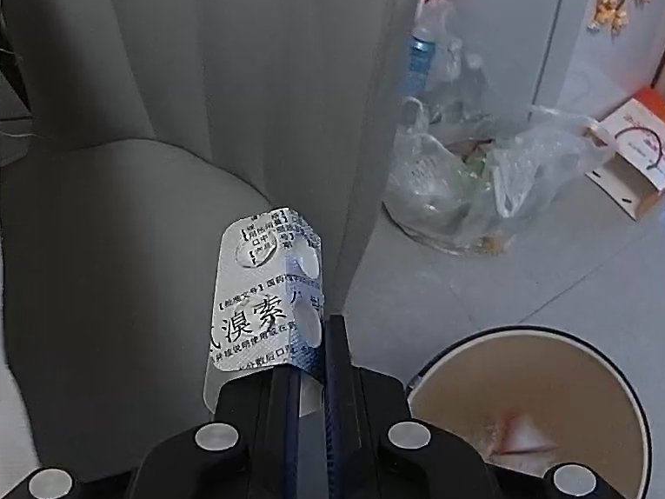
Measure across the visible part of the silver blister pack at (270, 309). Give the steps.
Physical span ~ 2.5 cm
Edge pixels: (212, 304), (324, 314)
Apparent span = sqrt((324 - 212)**2 + (314 - 304)**2) = 112 px
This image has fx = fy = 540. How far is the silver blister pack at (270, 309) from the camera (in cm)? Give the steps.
Distance = focal length * physical span / apparent span = 540 * 2.5 / 112 = 12.1 cm
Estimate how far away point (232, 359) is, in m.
0.106
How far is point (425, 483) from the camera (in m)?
0.068
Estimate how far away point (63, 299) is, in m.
0.472
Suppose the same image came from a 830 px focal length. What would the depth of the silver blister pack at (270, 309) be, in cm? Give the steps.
Distance = focal length * physical span / apparent span = 830 * 2.5 / 112 = 18.5 cm
